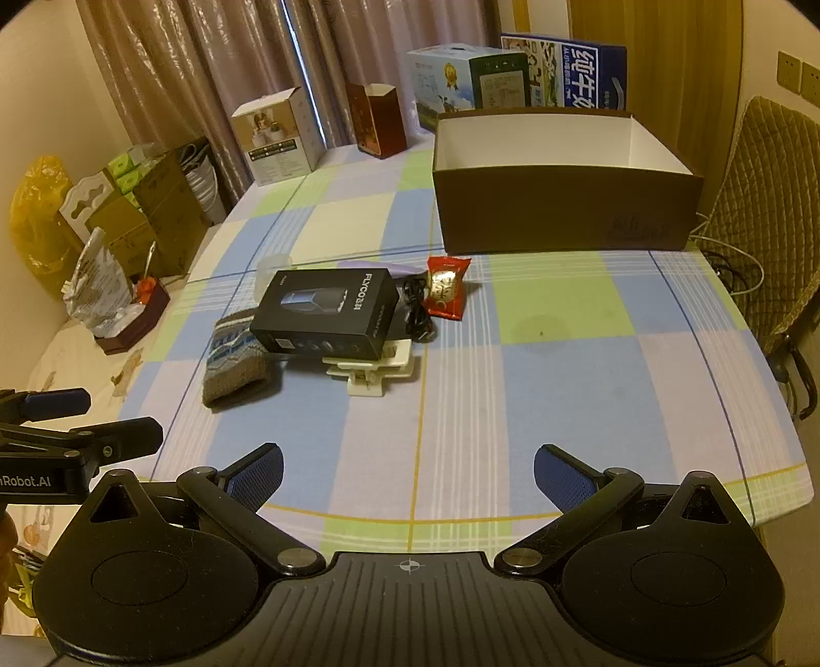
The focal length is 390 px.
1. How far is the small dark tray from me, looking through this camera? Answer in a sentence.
Looking through the camera, the small dark tray is about 96.2 centimeters away.
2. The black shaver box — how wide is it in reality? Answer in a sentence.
To grasp the black shaver box, the gripper must open about 8.6 centimeters.
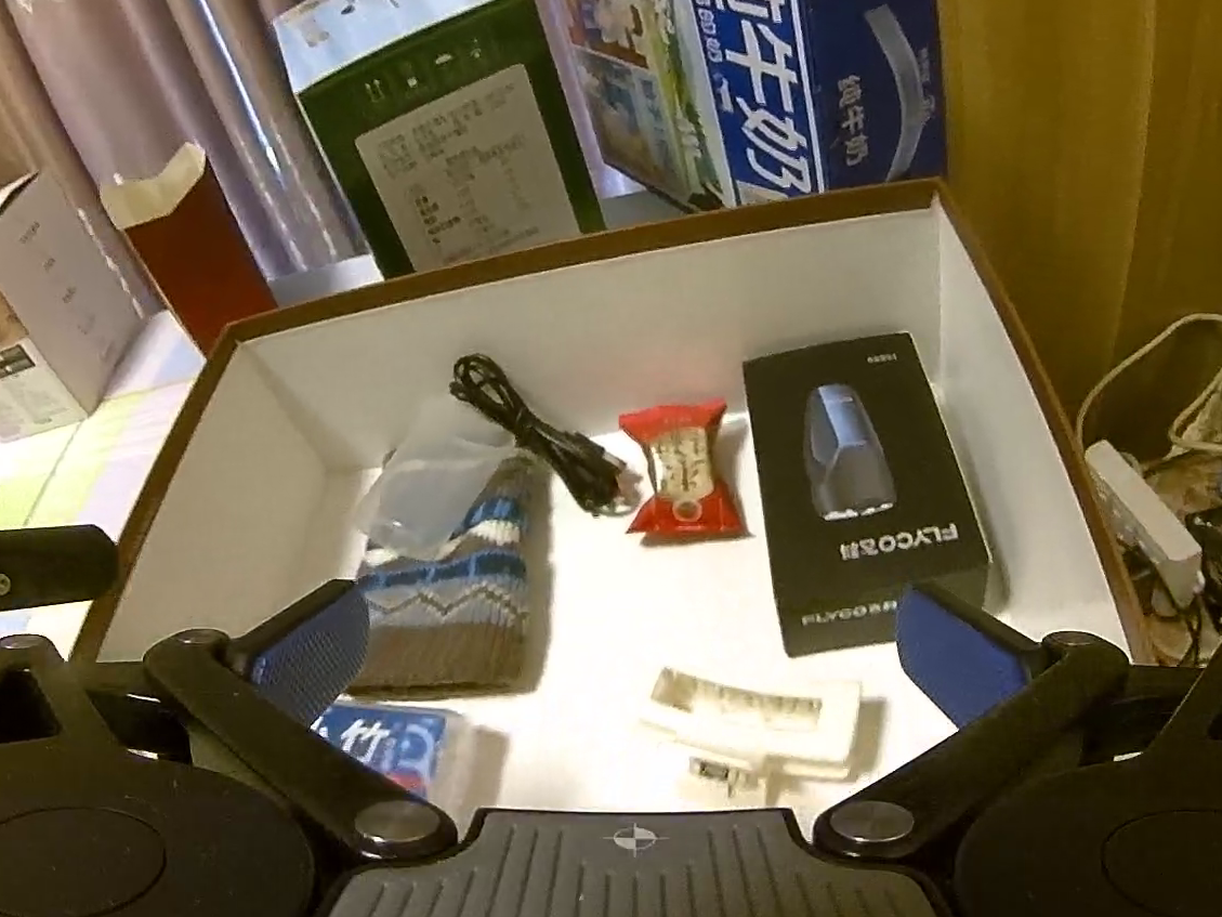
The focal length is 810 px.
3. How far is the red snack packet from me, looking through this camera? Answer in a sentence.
Looking through the camera, the red snack packet is about 34.9 centimeters away.
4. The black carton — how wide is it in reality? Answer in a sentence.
To grasp the black carton, the gripper must open about 7.8 centimeters.
